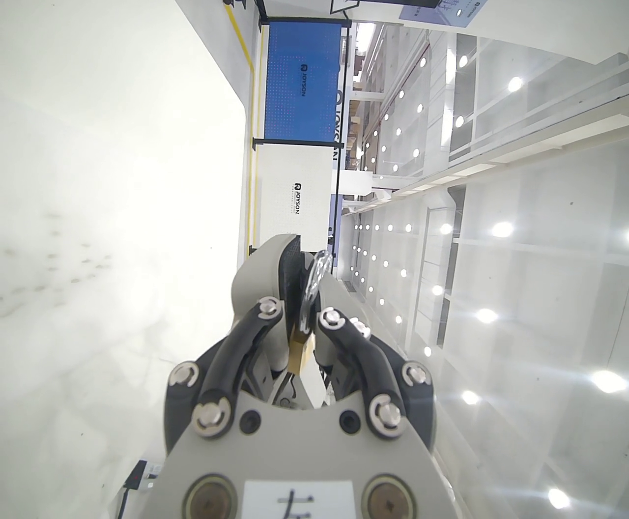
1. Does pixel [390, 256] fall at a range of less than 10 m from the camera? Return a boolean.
true
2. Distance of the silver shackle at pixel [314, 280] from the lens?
approximately 0.12 m
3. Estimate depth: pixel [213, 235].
approximately 0.47 m
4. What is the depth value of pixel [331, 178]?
approximately 2.72 m
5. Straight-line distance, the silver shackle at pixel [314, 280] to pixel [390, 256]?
approximately 6.58 m
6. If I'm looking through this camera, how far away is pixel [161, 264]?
approximately 0.31 m
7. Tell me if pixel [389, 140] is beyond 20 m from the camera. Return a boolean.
false
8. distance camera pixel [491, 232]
approximately 3.79 m
